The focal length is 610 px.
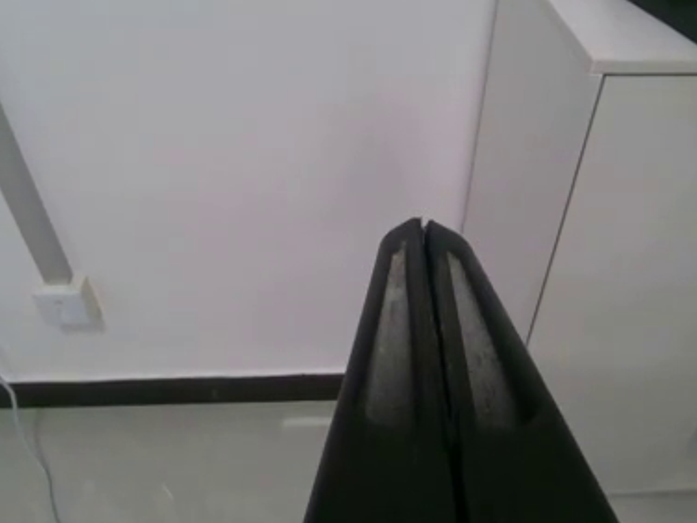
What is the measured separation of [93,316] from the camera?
31.07 inches

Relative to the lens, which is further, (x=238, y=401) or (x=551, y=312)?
(x=238, y=401)

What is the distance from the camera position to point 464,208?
2.346ft

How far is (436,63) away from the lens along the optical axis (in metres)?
0.605

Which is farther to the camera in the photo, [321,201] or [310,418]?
[310,418]

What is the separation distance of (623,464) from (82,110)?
0.717m

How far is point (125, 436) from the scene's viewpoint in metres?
0.894

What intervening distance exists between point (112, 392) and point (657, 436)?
28.74 inches

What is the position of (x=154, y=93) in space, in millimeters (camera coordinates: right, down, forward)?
(-193, -169, 615)

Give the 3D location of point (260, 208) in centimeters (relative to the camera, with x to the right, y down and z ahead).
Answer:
(-10.2, -6.2, 70.9)

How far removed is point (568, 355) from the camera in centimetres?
53.5

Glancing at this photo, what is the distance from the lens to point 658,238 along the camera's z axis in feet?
1.453

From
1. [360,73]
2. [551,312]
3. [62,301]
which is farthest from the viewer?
[62,301]

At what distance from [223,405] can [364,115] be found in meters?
0.514

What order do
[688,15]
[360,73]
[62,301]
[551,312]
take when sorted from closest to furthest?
[688,15] < [551,312] < [360,73] < [62,301]

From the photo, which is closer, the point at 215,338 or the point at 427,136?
the point at 427,136

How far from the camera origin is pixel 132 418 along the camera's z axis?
0.911 meters

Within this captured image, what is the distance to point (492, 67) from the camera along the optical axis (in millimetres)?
581

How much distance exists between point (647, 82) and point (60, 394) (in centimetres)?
86.1

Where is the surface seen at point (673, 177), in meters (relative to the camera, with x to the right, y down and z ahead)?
(0.224, -0.058, 0.406)

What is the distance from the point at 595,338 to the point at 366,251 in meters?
0.311

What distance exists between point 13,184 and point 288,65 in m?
0.324

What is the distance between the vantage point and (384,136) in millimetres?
654
